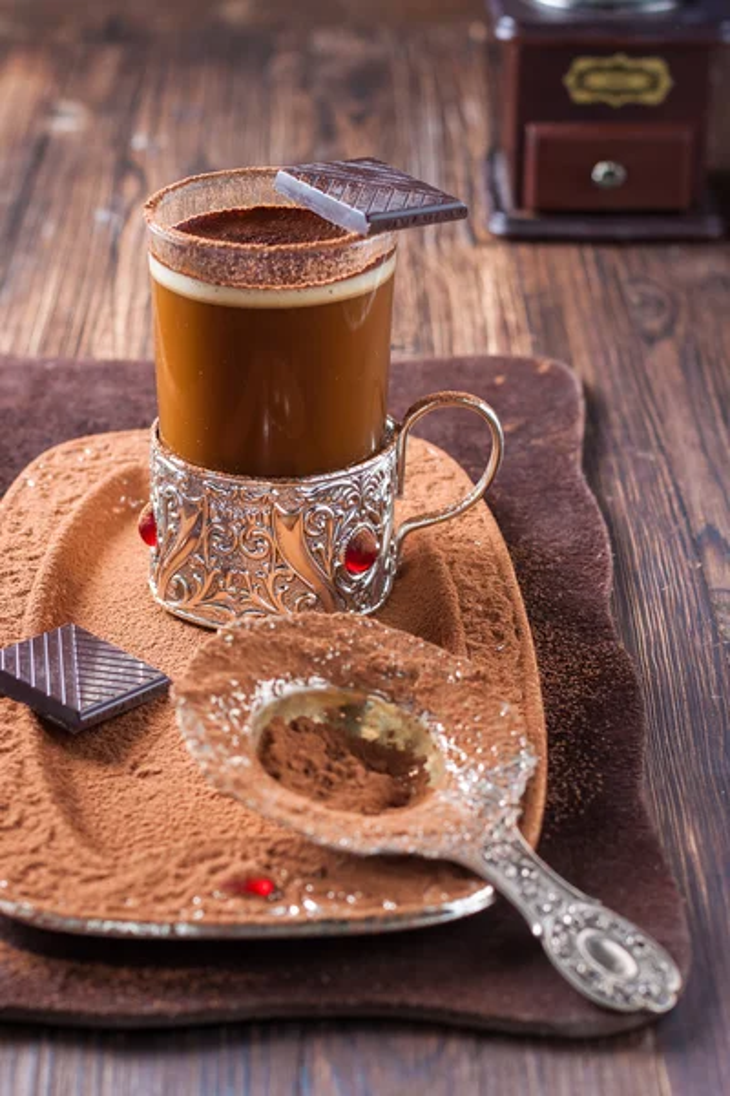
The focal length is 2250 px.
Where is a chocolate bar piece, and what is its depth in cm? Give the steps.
Location: (367, 196)
Opposite edges: (274, 181), (468, 210)
Size in the image = √((468 - 274)² + (210 - 181)²) = 196 px
Physical size ≈ 5.0 cm
Depth = focal length · physical size / size in the image = 2250 · 5.0 / 196 = 57.4 cm
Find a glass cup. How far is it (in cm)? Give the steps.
Location: (269, 337)
Opposite edges: (203, 176), (323, 472)
Size in the image = √((323 - 203)² + (472 - 176)²) = 319 px
Physical size ≈ 8.3 cm
Depth = focal length · physical size / size in the image = 2250 · 8.3 / 319 = 58.5 cm
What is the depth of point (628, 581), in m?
0.661
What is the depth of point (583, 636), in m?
0.617
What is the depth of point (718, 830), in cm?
55.5
